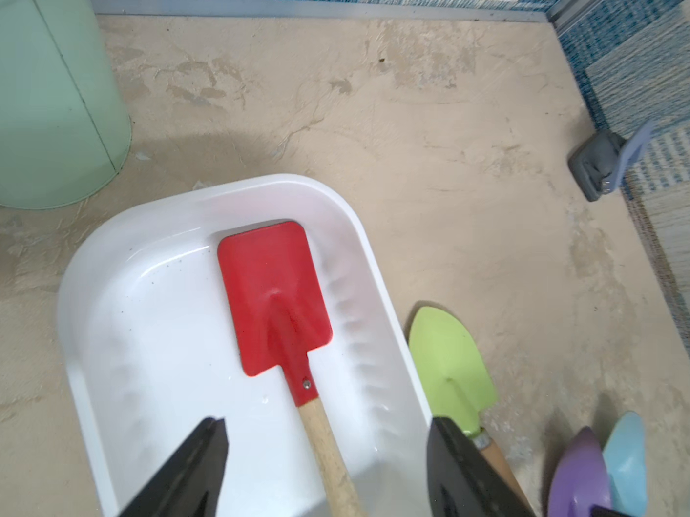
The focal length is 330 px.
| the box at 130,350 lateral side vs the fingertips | left |
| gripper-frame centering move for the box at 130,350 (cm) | 12 to the left; 6 down |
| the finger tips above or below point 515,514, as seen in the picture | above |
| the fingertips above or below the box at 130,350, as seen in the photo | below |
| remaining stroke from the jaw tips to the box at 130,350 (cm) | 9 |
